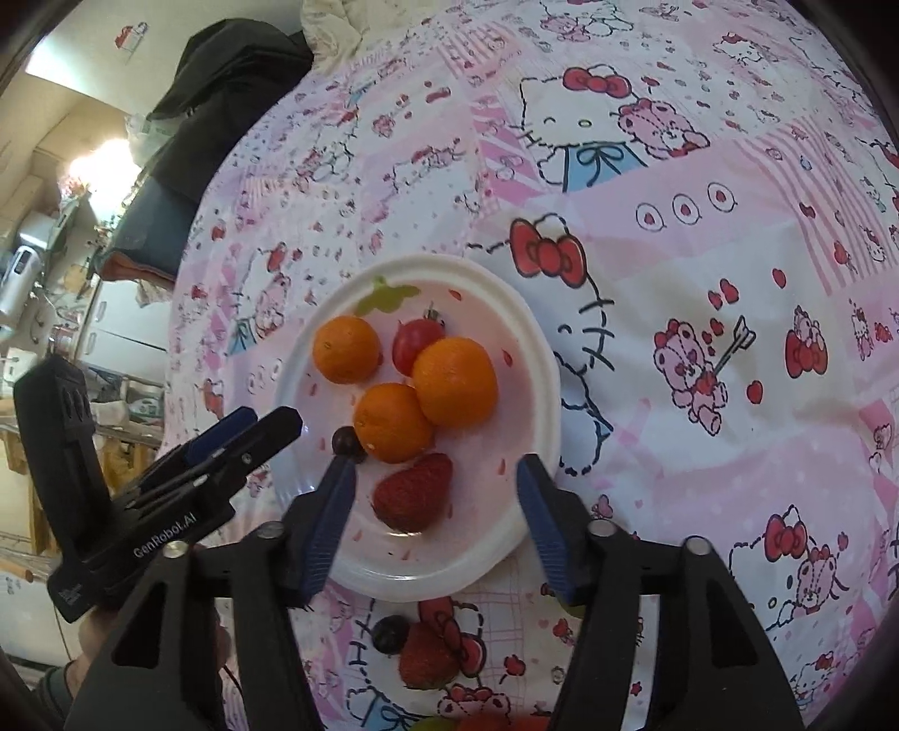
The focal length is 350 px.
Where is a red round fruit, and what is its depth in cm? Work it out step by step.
Pixel: (413, 336)
Endpoints: (394, 363), (431, 319)
Apparent span = sqrt((431 - 394)**2 + (363 - 319)**2) = 57 px
Physical span ~ 3.2 cm
Distance from the camera = focal length * physical span / apparent span = 350 * 3.2 / 57 = 19.6 cm
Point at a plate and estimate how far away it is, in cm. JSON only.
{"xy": [379, 562], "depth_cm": 17.3}
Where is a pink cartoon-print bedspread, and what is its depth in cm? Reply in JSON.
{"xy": [681, 181], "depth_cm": 12.1}
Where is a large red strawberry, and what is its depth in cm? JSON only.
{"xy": [410, 498], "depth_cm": 15.9}
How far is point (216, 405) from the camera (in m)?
0.290
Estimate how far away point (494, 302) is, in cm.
17.1
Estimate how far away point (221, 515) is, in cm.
10.9
